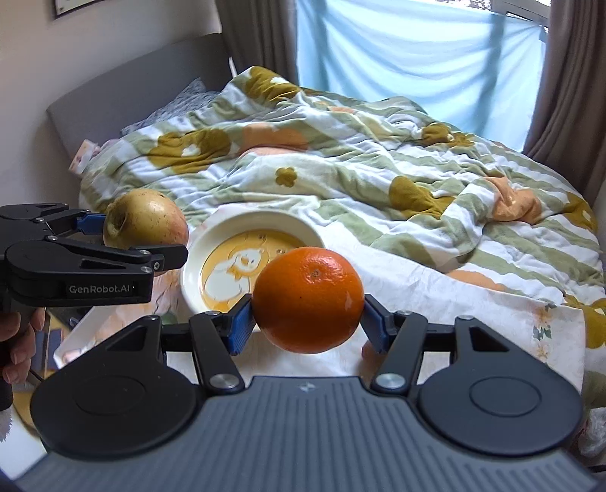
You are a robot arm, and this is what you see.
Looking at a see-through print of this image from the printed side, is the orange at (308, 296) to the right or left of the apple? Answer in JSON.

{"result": "right"}

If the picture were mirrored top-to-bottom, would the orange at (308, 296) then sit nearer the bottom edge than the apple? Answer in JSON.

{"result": "no"}

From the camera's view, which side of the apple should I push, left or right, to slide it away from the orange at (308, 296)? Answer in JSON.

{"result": "right"}

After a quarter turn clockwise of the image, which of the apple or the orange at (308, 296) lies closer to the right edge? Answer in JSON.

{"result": "the apple"}

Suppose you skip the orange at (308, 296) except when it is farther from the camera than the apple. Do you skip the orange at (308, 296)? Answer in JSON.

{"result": "yes"}

